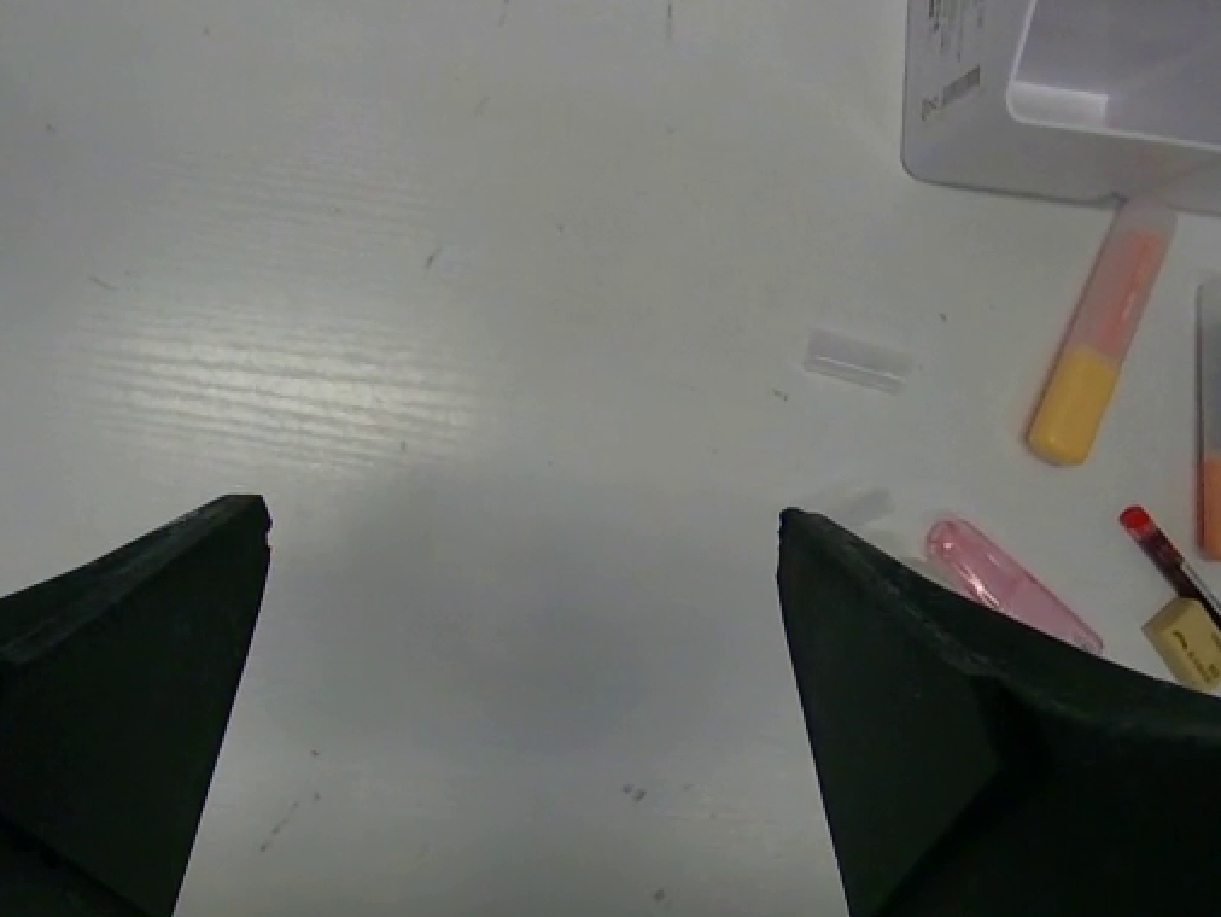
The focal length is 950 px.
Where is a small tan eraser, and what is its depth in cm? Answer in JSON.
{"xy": [1178, 628], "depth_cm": 37.9}
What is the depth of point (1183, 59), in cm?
35.0
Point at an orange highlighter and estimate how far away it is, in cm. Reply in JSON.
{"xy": [1125, 271], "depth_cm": 37.9}
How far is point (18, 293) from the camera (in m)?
0.327
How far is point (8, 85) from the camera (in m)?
0.330
